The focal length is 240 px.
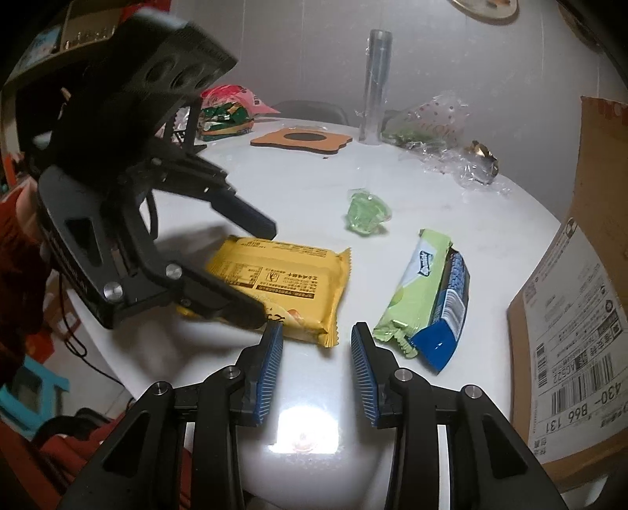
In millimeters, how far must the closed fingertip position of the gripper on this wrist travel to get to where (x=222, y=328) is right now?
56

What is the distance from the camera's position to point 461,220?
26.5cm

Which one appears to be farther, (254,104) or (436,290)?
(254,104)

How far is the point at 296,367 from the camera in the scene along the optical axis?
0.398ft

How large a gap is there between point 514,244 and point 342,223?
0.241m

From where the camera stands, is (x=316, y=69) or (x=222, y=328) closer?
(x=222, y=328)

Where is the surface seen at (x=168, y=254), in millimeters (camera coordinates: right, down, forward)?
(-60, -5, 87)

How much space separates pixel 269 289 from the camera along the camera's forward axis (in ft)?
0.454

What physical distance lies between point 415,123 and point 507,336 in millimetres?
492

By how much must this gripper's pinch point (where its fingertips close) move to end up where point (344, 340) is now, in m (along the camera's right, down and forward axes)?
(0.017, 0.006, 0.006)

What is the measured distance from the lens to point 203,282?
9.5cm

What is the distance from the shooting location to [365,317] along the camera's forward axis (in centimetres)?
14.9

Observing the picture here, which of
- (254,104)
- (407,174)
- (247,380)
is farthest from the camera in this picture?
(254,104)

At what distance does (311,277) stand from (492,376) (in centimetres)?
13.8

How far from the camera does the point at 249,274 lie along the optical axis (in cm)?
14.7

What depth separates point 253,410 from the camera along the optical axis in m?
0.063

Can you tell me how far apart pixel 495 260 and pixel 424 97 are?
3.356 feet

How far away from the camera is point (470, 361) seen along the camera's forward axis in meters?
0.123

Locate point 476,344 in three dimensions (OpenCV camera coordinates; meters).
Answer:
(0.112, 0.053, 0.133)

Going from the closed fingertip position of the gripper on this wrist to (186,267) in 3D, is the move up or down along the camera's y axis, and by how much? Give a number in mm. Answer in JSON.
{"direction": "up", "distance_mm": 37}

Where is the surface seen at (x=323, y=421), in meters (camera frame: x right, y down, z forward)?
(0.005, 0.074, 0.099)

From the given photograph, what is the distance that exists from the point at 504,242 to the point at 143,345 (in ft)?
1.247

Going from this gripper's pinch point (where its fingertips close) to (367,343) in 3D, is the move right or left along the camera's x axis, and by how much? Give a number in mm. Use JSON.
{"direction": "right", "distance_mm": 23}

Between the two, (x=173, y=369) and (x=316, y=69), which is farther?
(x=316, y=69)

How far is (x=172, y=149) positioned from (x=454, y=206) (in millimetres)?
341

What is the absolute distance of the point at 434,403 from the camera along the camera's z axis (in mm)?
61

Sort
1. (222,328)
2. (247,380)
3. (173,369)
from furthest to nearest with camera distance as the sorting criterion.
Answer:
(222,328) → (173,369) → (247,380)
